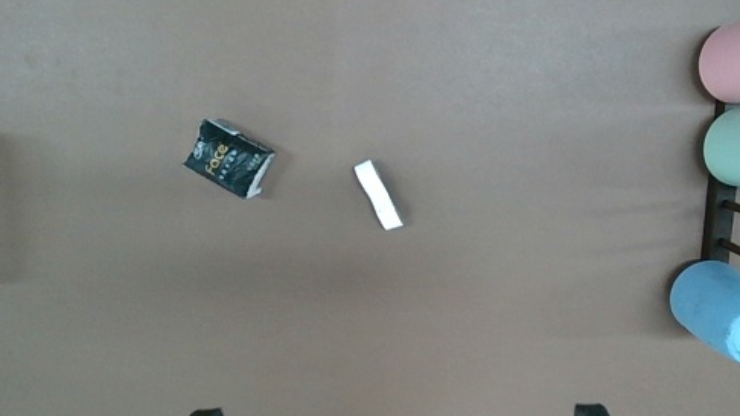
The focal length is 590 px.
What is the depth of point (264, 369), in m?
0.641
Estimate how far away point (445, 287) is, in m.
0.624
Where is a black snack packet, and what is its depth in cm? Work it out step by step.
Position in the image: (229, 157)
Opposite edges: (216, 182), (243, 134)
Size in the image = √((243 − 216)² + (182 − 134)²) = 55 px
Physical size ≈ 5.6 cm
Distance from the camera = focal length × physical size / size in the image = 590 × 5.6 / 55 = 60.1 cm
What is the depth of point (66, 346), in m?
0.638
